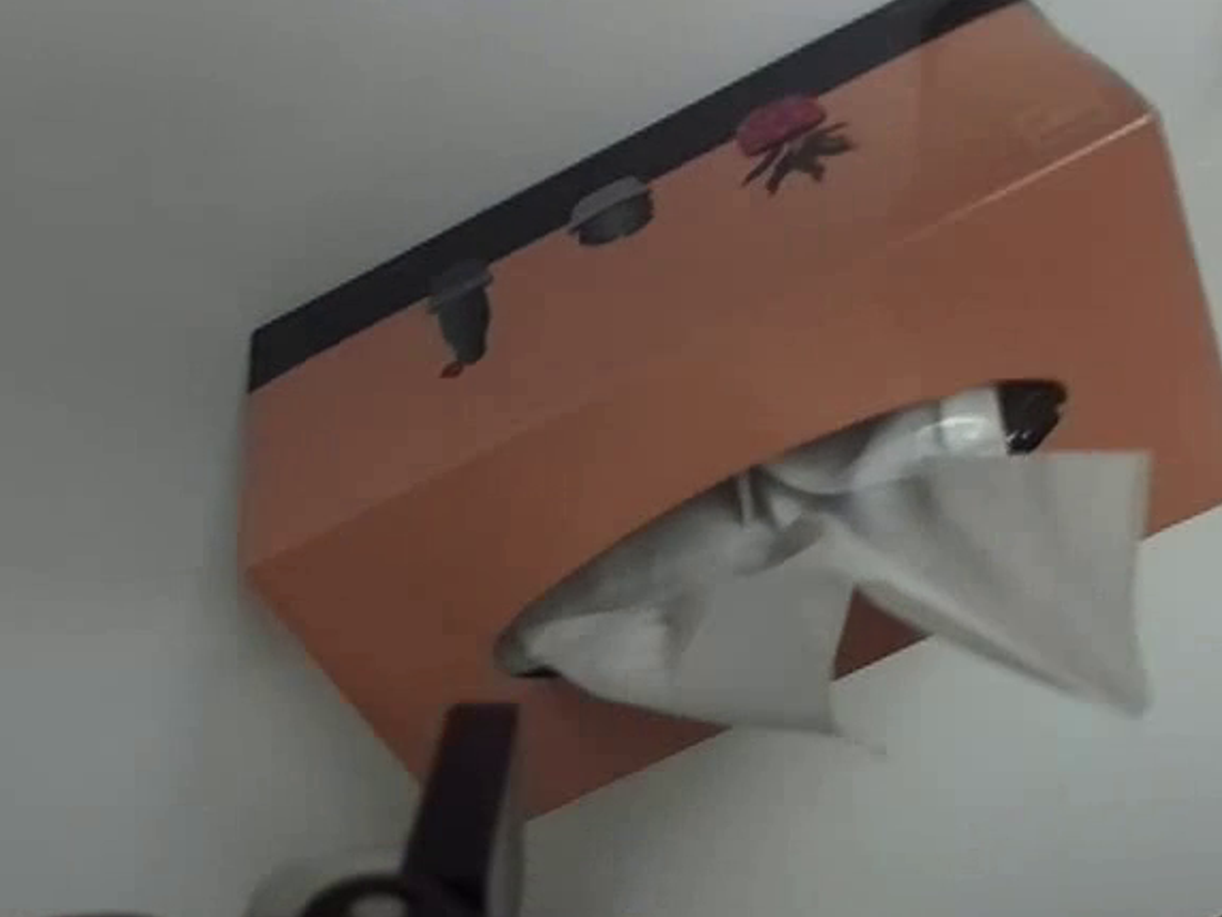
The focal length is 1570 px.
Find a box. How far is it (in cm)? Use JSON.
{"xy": [889, 234], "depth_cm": 35.7}
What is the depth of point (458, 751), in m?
0.146
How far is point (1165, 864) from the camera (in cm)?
71.2
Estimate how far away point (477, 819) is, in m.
0.131
